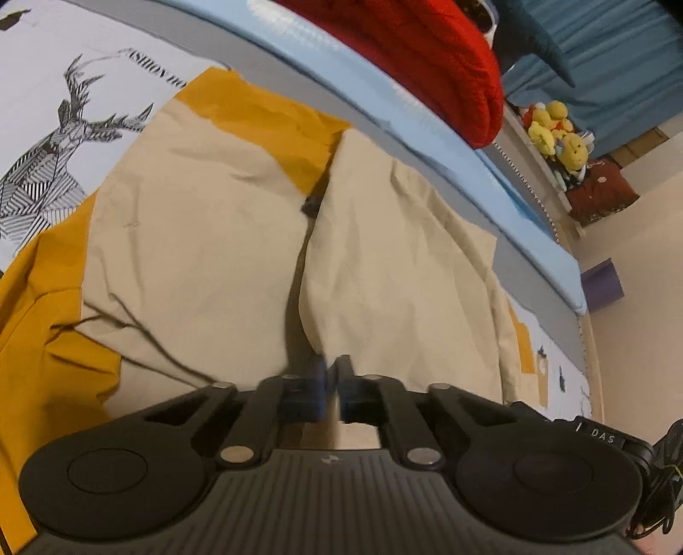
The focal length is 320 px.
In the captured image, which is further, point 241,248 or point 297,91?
point 297,91

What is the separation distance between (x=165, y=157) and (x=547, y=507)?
0.239 meters

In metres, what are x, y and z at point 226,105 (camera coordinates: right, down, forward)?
(-0.084, -0.141, 0.209)

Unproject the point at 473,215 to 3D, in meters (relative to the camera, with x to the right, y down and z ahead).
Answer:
(0.257, -0.129, 0.532)

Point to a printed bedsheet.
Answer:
[51,141]

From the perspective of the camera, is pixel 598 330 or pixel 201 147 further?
pixel 598 330

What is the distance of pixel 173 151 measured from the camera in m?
0.180

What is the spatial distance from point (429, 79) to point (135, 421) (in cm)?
63.3

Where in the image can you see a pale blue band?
(384, 107)

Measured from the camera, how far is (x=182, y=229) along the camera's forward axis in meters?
0.168

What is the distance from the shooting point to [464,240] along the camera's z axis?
0.931 feet

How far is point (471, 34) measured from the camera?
391 millimetres

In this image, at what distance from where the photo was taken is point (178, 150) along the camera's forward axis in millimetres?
183

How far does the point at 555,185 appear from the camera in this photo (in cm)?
104.5

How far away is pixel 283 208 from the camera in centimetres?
21.0

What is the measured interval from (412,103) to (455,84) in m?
0.100

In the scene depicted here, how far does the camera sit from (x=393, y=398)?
9.1cm

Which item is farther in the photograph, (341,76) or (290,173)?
(341,76)

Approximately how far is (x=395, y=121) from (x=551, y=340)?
0.574m
